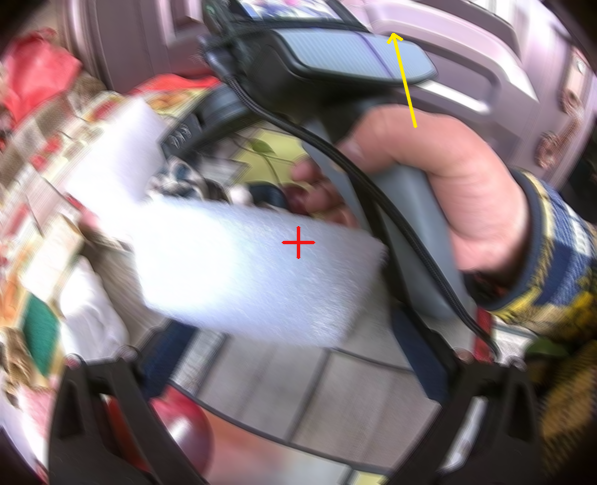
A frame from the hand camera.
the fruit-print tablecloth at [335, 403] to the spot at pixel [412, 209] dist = 9.0 cm
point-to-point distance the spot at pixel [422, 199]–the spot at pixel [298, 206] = 8.8 cm
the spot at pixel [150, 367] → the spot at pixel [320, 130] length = 11.0 cm
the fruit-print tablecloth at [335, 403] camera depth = 8.7 cm
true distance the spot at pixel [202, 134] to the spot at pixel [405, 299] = 12.5 cm
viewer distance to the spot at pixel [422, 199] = 7.5 cm
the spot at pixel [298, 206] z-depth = 15.0 cm
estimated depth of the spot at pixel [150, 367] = 6.0 cm
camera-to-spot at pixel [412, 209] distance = 7.7 cm
